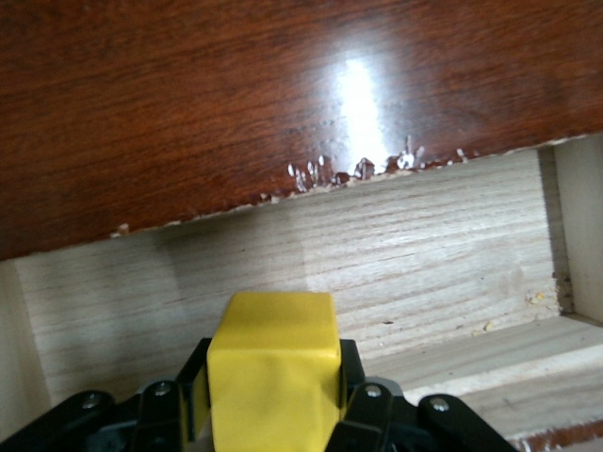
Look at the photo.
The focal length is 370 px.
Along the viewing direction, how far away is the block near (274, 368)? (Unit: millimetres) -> about 130 mm
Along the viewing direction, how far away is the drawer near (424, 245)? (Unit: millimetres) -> about 207 mm
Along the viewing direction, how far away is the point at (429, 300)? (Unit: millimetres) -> about 209 mm
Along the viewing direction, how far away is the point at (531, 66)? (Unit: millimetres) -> about 116 mm
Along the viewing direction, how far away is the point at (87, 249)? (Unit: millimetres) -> about 192 mm
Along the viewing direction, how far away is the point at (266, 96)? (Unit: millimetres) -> about 110 mm
